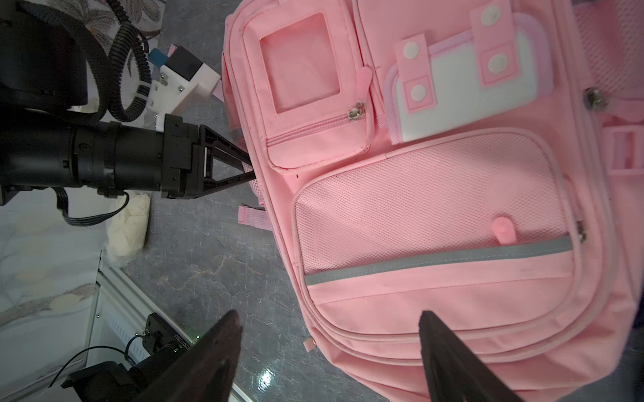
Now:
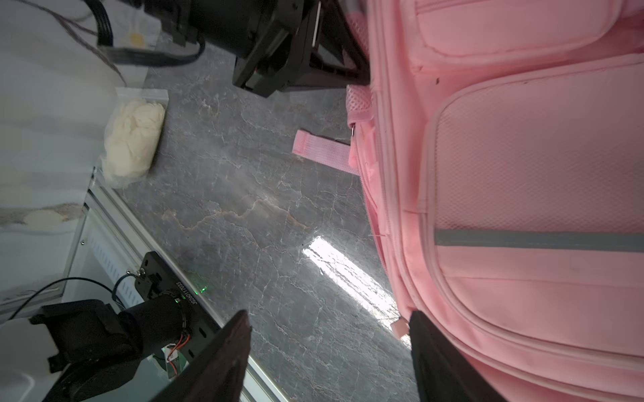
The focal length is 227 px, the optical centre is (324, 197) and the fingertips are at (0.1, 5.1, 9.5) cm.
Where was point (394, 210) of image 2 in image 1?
[287, 264]
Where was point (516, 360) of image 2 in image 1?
[371, 350]
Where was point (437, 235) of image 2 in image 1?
[305, 279]
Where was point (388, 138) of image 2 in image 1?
[273, 219]
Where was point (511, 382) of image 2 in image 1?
[373, 365]
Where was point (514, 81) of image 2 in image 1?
[331, 175]
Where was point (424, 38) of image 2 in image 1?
[272, 162]
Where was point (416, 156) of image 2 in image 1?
[290, 228]
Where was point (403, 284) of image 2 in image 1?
[305, 312]
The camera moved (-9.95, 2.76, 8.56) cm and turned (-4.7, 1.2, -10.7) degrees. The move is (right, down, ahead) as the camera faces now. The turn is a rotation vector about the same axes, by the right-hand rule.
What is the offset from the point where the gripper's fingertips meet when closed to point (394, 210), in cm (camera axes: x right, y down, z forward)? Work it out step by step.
Same point in image 1: (287, 264)
Lens distortion: small
With the camera's turn undone = (287, 264) rotated by (4.7, -1.2, 10.7) degrees = (273, 236)
Parallax in x = 273 − 394 = -121 px
Pixels from centre = 273 − 324 = -51 px
Depth = (focal length × move right − pixels from centre × move ahead) / parallax = (227 × (-9.95) − (-51) × 8.56) / (-121) = (-2258.65 − (-436.56)) / (-121) = -1822.09 / (-121) = 15.1 cm
Right of the camera = (x − centre x) × depth / focal length = (394 − 324) × 15.1 / 227 = 4.7 cm
Down from the camera = (y − centre y) × depth / focal length = (210 − 197) × 15.1 / 227 = 0.9 cm
From the fingertips = (right, down, depth) − fingertips = (4.7, 0.9, 15.1) − (0.1, 5.1, 9.5) = (4.6, -4.2, 5.6) cm
If I closed now, would that point be between the fingertips? no
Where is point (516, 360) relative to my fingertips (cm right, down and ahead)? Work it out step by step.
Same point in image 1: (371, 350)
Lens distortion: small
With the camera's turn undone = (371, 350) rotated by (4.7, -1.2, 10.7) degrees = (338, 329)
Parallax in x = 338 − 516 = -178 px
Pixels from centre = 338 − 324 = 14 px
Depth = (focal length × move right − pixels from centre × move ahead) / parallax = (227 × (-9.95) − 14 × 8.56) / (-178) = (-2258.65 − 119.84) / (-178) = -2378.49 / (-178) = 13.4 cm
Right of the camera ≈ 11.4 cm
Down from the camera ≈ 9.0 cm
From the fingertips = (right, down, depth) − fingertips = (11.4, 9.0, 13.4) − (0.1, 5.1, 9.5) = (11.3, 3.9, 3.9) cm
If I closed now, would that point be between the fingertips? no
